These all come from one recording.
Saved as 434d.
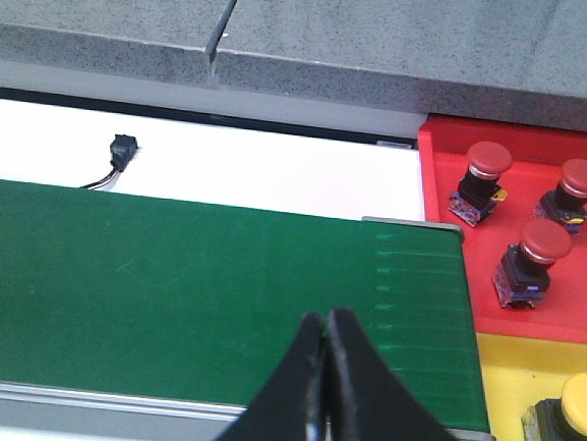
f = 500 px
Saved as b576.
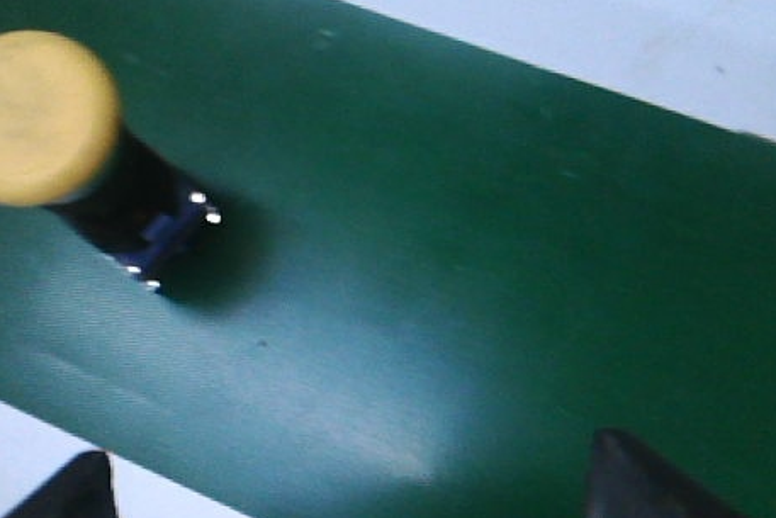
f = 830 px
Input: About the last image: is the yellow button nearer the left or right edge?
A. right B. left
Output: B
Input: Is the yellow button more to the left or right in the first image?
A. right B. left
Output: A
